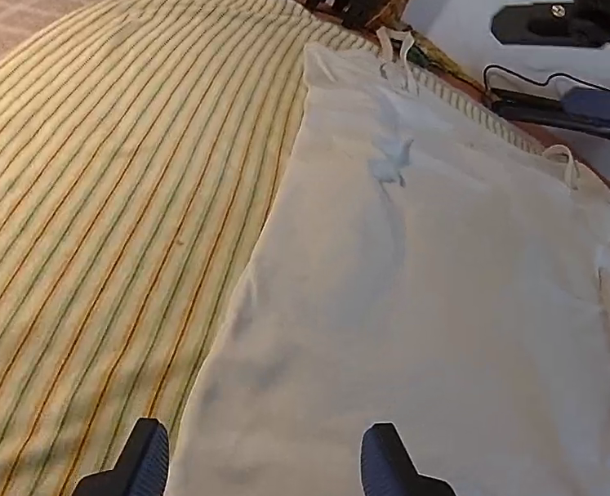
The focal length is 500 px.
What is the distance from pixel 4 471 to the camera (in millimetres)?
117

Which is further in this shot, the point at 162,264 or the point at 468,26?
the point at 468,26

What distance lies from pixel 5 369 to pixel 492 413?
0.675 ft

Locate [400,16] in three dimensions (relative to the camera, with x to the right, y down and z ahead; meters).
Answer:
(0.116, -0.275, 0.547)

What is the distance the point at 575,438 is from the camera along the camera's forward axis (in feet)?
0.76

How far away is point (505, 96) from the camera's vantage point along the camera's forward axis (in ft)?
1.75

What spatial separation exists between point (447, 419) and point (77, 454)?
0.15 meters

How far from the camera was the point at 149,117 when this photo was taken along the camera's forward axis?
259 millimetres

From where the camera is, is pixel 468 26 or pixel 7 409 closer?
pixel 7 409

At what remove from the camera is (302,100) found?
33.7 cm

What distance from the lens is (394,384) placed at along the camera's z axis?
0.665 ft

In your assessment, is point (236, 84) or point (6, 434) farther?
point (236, 84)

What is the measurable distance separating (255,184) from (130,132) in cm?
7.0

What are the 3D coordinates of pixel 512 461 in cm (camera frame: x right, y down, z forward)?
(9.8, 9.4, 20.3)

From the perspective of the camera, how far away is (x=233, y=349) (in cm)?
18.2

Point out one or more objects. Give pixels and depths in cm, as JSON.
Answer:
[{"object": "striped bedcover", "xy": [29, 248], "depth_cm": 17.5}]

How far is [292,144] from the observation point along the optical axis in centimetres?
29.4

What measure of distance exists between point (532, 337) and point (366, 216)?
0.12 meters
